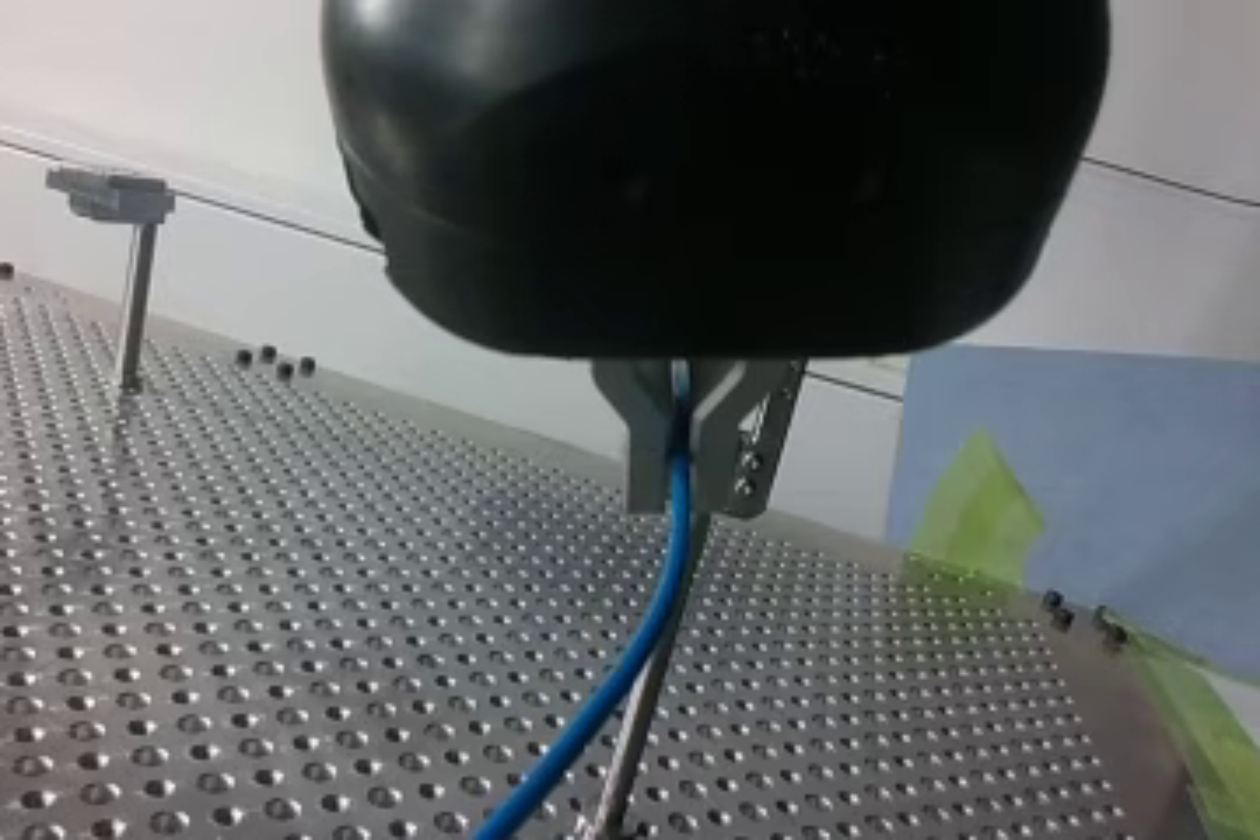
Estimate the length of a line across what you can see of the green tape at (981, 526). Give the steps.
Real size ≈ 6.7 cm
Edge pixels: (936, 487), (1040, 527)
Size in the image = √((1040 − 936)² + (527 − 487)²) = 111 px
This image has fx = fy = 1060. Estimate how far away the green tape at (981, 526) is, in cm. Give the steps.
Distance from the camera = focal length × real size ÷ size in the image = 1060 × 6.7 ÷ 111 = 64.0 cm
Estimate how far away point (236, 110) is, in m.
1.412
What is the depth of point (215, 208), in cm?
122.5
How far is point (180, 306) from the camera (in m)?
1.264
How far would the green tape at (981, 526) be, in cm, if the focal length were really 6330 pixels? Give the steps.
Distance from the camera = focal length × real size ÷ size in the image = 6330 × 6.7 ÷ 111 = 382.1 cm
